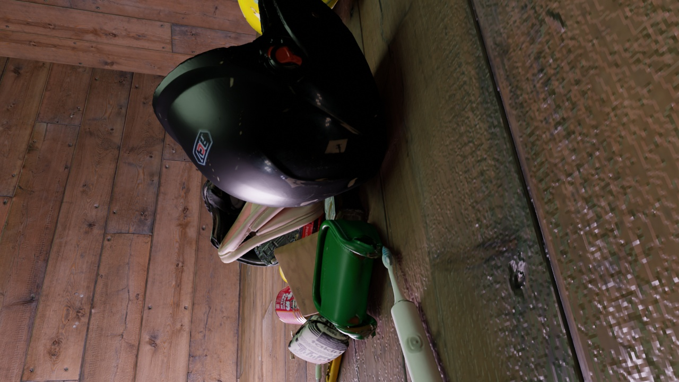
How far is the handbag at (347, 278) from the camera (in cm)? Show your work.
Edge pixels: (360, 220), (351, 337)
Real size ≈ 14.6 cm
Apparent size = √((360 - 351)² + (337 - 220)²) = 117 px
Focal length ≈ 490 px
Depth = focal length · real size / apparent size = 490 · 14.6 / 117 = 61.1 cm
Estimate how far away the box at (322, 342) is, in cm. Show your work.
Edge pixels: (301, 325), (339, 356)
Real size ≈ 6.8 cm
Apparent size = √((339 - 301)² + (356 - 325)²) = 49 px
Depth = focal length · real size / apparent size = 490 · 6.8 / 49 = 68.0 cm
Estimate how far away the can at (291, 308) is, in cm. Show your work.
Edge pixels: (282, 288), (301, 324)
Real size ≈ 6.9 cm
Apparent size = √((301 - 282)² + (324 - 288)²) = 41 px
Depth = focal length · real size / apparent size = 490 · 6.9 / 41 = 82.5 cm
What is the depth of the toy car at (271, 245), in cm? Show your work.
Edge pixels: (254, 251), (301, 228)
Real size ≈ 10.4 cm
Apparent size = √((301 - 254)² + (251 - 228)²) = 52 px
Depth = focal length · real size / apparent size = 490 · 10.4 / 52 = 98.0 cm
